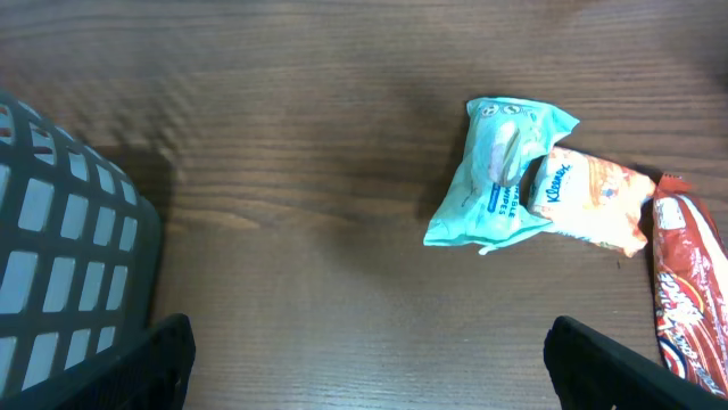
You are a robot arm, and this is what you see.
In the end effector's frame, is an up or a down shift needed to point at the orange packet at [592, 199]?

In the gripper's frame, pointing straight at the orange packet at [592, 199] requires the gripper to move down.

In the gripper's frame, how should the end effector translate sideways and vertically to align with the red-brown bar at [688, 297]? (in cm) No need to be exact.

The gripper should go 21 centimetres right and 8 centimetres down.

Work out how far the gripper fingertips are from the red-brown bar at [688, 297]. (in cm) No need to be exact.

Estimated at 25 centimetres.

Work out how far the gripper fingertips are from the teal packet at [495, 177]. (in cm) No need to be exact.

Estimated at 17 centimetres.

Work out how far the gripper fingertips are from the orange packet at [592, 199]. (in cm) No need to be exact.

Estimated at 20 centimetres.

